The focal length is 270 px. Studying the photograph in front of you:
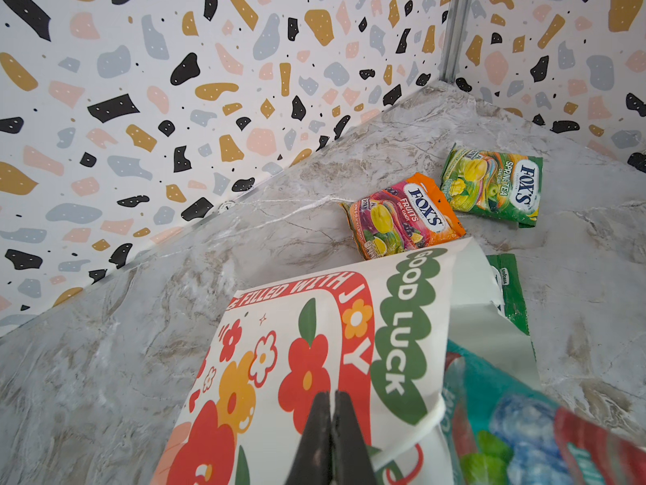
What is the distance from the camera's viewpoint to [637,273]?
0.337 m

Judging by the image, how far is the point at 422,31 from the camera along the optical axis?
599 mm

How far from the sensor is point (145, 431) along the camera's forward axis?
1.114 ft

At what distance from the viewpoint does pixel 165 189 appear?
496 millimetres

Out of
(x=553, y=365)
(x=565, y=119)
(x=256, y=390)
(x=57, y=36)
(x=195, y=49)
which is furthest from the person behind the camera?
(x=565, y=119)

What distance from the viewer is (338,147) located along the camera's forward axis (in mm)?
586

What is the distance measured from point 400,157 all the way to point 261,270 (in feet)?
1.103

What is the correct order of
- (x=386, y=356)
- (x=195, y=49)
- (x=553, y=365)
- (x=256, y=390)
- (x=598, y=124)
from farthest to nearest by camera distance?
(x=598, y=124)
(x=195, y=49)
(x=553, y=365)
(x=256, y=390)
(x=386, y=356)

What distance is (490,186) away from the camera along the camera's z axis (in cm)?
41.3

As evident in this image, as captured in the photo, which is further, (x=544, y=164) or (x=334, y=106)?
(x=334, y=106)

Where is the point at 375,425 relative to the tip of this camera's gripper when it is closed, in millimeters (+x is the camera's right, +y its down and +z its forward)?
(15, 4, 0)

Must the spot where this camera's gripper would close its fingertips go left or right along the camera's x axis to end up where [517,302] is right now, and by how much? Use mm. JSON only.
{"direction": "right", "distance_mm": 246}

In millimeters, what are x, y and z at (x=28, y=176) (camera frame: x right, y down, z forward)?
(-390, -82, 386)

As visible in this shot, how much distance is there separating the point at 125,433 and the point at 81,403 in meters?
0.088

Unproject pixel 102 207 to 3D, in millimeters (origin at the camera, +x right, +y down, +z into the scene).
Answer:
(-352, -52, 456)

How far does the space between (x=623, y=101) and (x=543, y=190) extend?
213mm

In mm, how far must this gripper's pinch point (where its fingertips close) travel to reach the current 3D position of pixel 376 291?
57

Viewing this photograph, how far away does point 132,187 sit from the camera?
0.464m

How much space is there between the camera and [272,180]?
0.575 m

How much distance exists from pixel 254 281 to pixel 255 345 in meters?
0.271

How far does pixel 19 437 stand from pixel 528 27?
3.364 ft

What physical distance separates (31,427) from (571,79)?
3.304 feet

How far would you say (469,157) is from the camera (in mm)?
454

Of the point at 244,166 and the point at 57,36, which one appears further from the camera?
the point at 244,166

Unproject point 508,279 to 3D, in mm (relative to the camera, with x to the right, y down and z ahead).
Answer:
(250, 47, 349)

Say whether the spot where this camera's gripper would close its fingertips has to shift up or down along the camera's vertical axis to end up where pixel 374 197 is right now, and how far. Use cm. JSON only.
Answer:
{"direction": "up", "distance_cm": 12.2}
